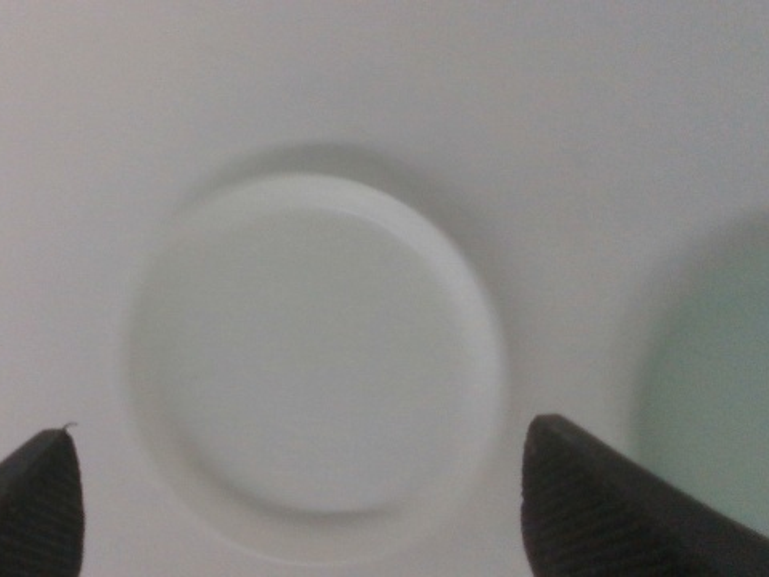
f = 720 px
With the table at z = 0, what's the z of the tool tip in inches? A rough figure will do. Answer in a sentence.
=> The drop is 9 inches.
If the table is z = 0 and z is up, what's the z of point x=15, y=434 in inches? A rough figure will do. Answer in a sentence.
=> It's 0 inches up.
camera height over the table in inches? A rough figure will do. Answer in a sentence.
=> It's 14 inches up.
